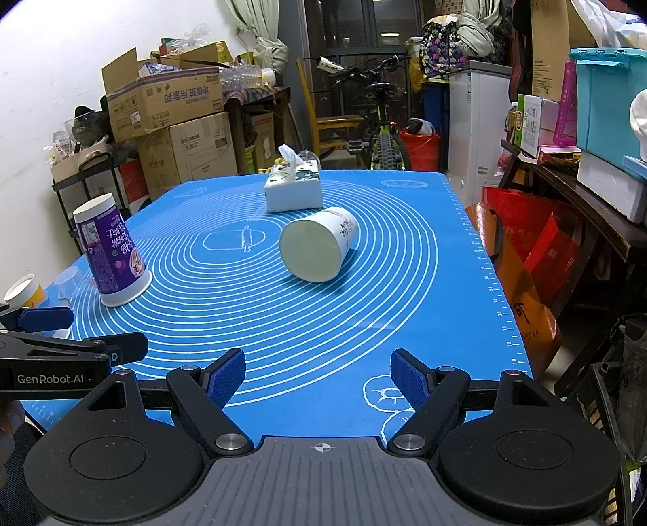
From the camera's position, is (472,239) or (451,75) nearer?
(472,239)

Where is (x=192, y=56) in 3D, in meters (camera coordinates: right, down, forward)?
(-0.613, -1.096, 1.054)

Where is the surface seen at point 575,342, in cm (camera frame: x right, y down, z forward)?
(76.4, 17.4, 65.2)

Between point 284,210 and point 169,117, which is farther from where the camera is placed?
point 169,117

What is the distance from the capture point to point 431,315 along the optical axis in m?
0.259

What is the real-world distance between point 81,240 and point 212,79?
47.36 inches

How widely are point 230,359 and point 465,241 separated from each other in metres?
0.339

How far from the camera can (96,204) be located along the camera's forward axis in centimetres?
25.8

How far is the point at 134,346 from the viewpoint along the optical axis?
0.512 ft

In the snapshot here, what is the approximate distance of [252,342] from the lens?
0.253 m

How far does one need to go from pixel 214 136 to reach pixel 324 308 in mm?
1234

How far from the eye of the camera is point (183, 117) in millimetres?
1001

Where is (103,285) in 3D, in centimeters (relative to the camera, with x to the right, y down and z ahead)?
(-26.0, 0.0, 29.7)

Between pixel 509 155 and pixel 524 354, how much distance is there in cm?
124.3

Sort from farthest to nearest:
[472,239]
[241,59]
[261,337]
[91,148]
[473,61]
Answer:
1. [241,59]
2. [473,61]
3. [91,148]
4. [472,239]
5. [261,337]

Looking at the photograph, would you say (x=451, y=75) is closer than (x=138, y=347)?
No

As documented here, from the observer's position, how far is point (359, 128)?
168.1 centimetres

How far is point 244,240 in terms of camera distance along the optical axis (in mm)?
412

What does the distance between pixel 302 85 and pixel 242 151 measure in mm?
809

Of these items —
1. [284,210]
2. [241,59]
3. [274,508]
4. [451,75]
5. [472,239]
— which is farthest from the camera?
[241,59]

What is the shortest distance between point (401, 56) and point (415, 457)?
11.244 feet

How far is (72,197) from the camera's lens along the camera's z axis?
3.450 ft

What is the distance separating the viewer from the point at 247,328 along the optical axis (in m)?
0.268
